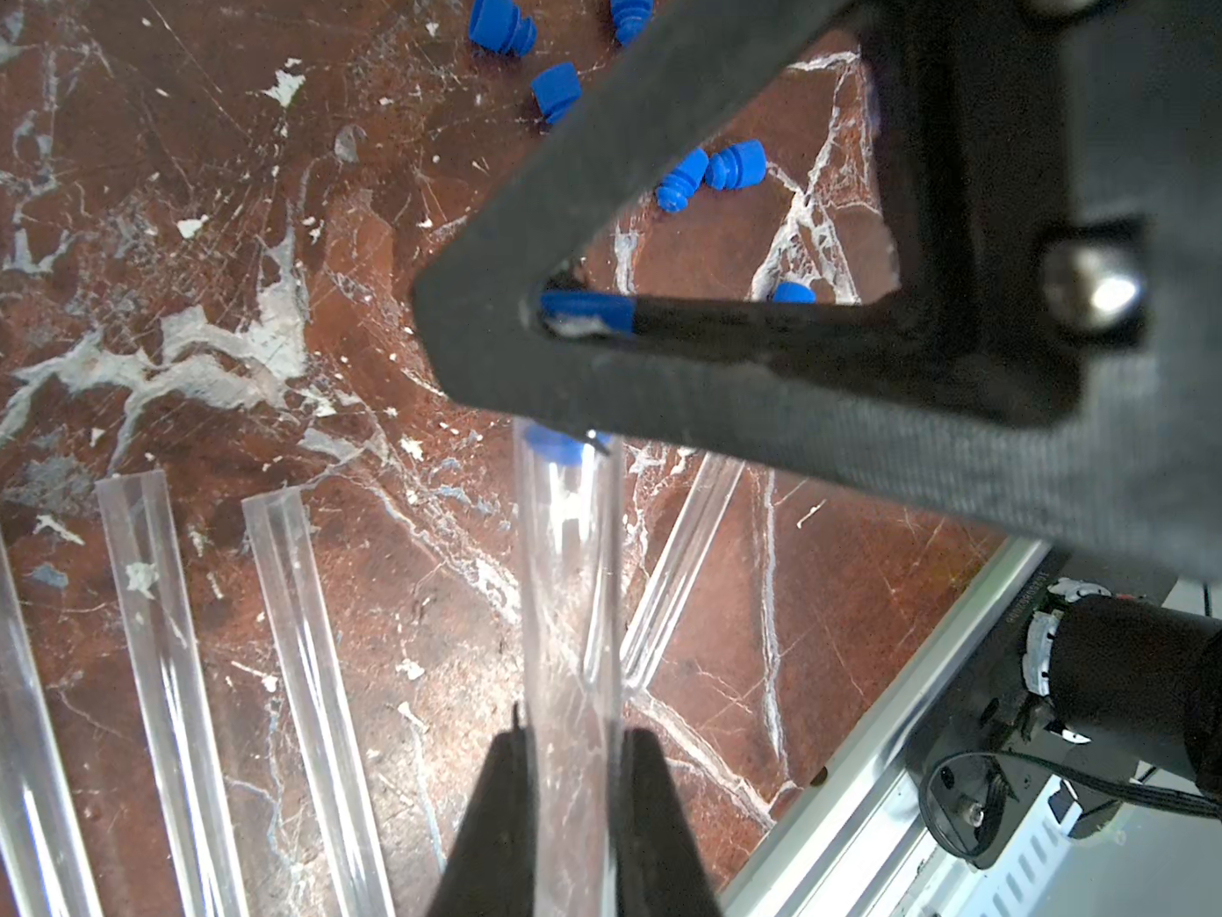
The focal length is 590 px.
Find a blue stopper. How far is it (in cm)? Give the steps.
Position in the image: (502, 29)
Opposite edges: (471, 11), (535, 36)
Size in the image = √((535 − 471)² + (36 − 11)²) = 69 px
Real size ≈ 2.2 cm
Depth = focal length × real size / size in the image = 590 × 2.2 / 69 = 18.8 cm
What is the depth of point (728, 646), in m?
0.236
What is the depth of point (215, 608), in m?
0.173
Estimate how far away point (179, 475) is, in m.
0.171
